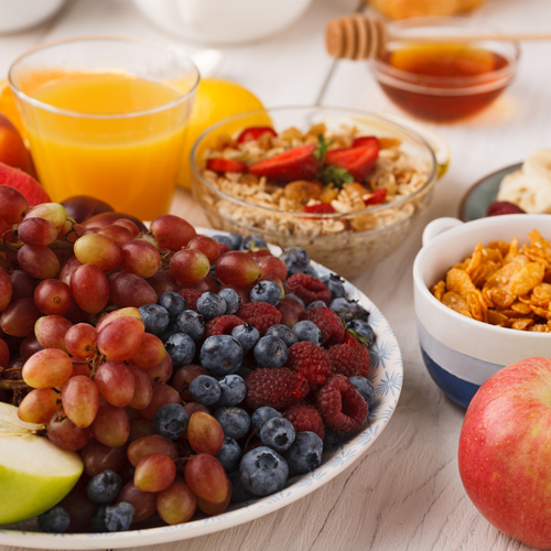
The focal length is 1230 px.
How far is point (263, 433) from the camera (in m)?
0.47
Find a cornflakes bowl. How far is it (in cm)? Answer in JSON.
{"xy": [505, 346], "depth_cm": 50.0}
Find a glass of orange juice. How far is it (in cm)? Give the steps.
Pixel: (106, 118)
Edge pixels: (35, 47), (174, 186)
Span in the image = sqrt((174 - 35)^2 + (186 - 47)^2) = 197 px
True span ≈ 10.2 cm
Depth = focal length * true span / span in the image = 1230 * 10.2 / 197 = 63.7 cm
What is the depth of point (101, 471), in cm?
45.1
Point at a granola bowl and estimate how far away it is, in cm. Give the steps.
Pixel: (319, 184)
Edge pixels: (191, 166), (431, 195)
Span in the image = sqrt((431 - 191)^2 + (195 - 166)^2) = 242 px
True span ≈ 12.4 cm
Depth = focal length * true span / span in the image = 1230 * 12.4 / 242 = 63.0 cm
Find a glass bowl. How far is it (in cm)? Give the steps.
Pixel: (319, 228)
Edge pixels: (191, 175), (424, 206)
Span in the image = sqrt((424 - 191)^2 + (206 - 175)^2) = 235 px
True span ≈ 11.6 cm
Depth = focal length * true span / span in the image = 1230 * 11.6 / 235 = 60.7 cm
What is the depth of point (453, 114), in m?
0.76
